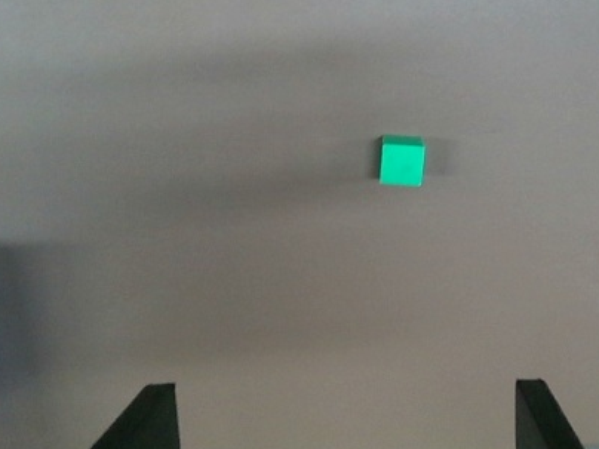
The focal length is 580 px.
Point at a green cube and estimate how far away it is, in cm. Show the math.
Pixel: (404, 151)
Edge pixels: (401, 184), (404, 136)
Apparent size = √((404 − 401)² + (184 − 136)²) = 48 px
Physical size ≈ 4.1 cm
Depth = focal length × physical size / apparent size = 580 × 4.1 / 48 = 49.5 cm
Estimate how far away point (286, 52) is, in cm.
49.1
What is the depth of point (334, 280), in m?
0.560
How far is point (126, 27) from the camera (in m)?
0.485
